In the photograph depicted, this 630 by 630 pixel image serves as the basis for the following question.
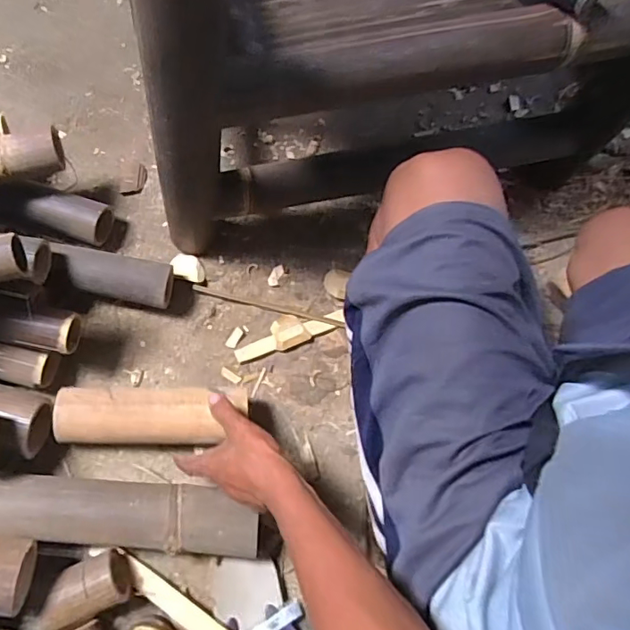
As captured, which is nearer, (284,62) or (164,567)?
(284,62)

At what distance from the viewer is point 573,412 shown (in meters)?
0.462

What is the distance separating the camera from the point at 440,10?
1.784 feet

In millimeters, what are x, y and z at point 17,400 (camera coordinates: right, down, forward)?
(-384, 108, 608)

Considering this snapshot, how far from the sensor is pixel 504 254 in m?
0.505

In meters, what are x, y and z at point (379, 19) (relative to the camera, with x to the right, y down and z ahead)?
(0.064, -0.316, 0.530)

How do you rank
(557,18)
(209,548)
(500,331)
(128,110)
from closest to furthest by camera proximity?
(500,331), (557,18), (209,548), (128,110)

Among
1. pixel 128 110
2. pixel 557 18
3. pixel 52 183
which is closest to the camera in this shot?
pixel 557 18

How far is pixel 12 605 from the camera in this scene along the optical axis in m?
0.517

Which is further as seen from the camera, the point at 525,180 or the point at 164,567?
the point at 525,180

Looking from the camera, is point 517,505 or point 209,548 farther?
point 209,548

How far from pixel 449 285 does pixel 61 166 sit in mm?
528

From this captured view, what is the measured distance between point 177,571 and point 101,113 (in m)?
0.721

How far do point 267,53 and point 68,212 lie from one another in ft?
1.308

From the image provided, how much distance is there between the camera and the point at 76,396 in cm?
61.3

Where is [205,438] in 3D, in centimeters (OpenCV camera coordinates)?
(-14.5, 15.0, 64.7)

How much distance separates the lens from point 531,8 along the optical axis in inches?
21.22

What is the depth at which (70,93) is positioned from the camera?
2.673ft

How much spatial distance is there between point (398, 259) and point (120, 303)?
43.2 centimetres

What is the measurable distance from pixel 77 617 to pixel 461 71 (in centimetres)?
70.8

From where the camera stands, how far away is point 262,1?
51.7 cm

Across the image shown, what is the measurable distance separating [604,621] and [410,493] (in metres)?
0.286

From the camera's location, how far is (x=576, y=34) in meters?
0.549
